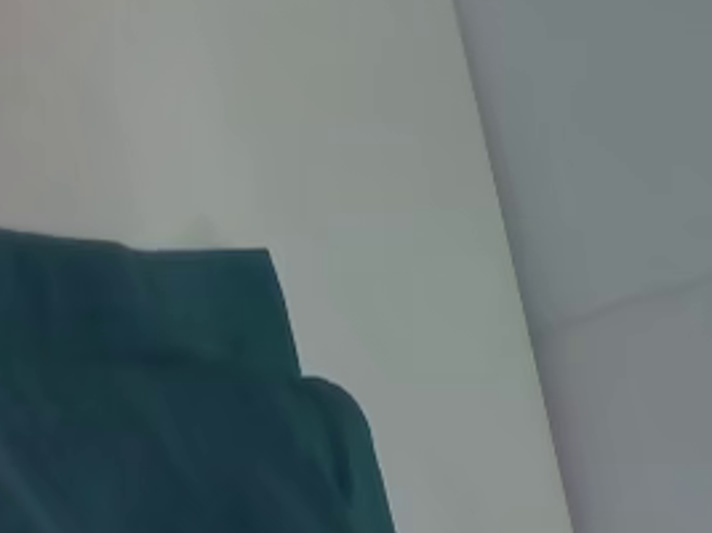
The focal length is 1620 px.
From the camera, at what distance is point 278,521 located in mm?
458

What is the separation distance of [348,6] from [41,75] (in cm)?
39.8

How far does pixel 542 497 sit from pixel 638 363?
0.13 meters

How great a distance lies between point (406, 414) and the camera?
0.67 meters

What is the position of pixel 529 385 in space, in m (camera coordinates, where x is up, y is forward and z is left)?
(-0.070, 0.946, -0.101)

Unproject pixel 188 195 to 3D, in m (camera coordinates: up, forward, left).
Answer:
(0.022, 0.509, 0.052)

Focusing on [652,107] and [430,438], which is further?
[652,107]

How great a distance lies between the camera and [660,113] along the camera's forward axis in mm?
1029

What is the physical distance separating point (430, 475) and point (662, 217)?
0.38 metres

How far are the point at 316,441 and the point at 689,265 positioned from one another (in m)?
0.51

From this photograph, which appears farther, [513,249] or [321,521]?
[513,249]

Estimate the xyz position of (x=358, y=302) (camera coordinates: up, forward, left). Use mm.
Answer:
(-14, 653, -1)

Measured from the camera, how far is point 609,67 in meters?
1.06

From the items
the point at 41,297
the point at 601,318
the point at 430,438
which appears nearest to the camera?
the point at 41,297

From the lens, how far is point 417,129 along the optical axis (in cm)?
87.5

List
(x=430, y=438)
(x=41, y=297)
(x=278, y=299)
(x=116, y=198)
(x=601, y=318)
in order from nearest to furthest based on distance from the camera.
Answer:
(x=41, y=297) < (x=116, y=198) < (x=278, y=299) < (x=430, y=438) < (x=601, y=318)

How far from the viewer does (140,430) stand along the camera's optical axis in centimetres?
41.1

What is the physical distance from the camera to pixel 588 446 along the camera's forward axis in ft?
3.11

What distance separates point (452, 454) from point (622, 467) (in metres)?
0.25

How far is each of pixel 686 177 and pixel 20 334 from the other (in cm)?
69.1

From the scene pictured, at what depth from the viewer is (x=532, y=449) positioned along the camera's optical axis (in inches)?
35.23

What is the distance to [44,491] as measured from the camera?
0.35 meters
